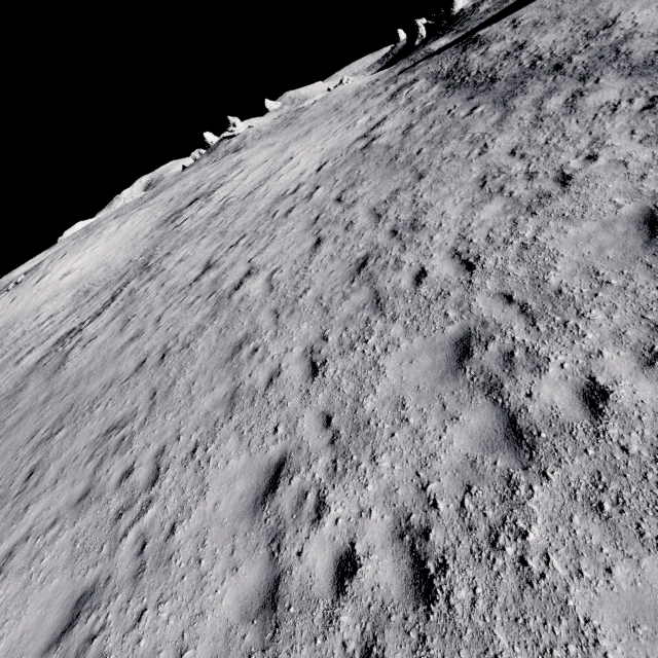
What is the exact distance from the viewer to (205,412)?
25.7 ft

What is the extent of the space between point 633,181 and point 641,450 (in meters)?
5.96

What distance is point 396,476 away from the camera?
16.3 feet

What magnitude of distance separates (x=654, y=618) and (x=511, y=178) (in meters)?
8.98

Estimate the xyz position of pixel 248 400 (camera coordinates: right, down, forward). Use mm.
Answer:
(-1835, 1625, 7480)

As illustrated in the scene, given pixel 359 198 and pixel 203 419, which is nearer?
pixel 203 419

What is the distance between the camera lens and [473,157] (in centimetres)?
1035

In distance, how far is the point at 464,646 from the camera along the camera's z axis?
3.49m

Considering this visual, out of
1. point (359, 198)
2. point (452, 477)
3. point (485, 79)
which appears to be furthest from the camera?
point (485, 79)

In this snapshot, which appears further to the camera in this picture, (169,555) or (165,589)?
(169,555)

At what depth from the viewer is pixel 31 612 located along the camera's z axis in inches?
243

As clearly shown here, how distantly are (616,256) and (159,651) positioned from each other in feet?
31.7

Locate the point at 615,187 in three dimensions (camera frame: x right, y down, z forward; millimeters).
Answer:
(6038, -2981, 6938)

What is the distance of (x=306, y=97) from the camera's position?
77.5 m

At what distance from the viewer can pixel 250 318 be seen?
9797 millimetres

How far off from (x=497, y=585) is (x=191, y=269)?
14575 millimetres

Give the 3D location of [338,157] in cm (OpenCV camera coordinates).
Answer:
(48, -846, 1627)

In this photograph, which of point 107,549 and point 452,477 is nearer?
point 452,477

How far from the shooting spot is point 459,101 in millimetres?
14164

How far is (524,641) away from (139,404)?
9.50m

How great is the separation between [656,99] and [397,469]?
11191mm

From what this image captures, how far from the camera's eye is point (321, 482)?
5422 millimetres

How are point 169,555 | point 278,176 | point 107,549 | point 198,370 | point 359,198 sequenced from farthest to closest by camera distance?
point 278,176, point 359,198, point 198,370, point 107,549, point 169,555
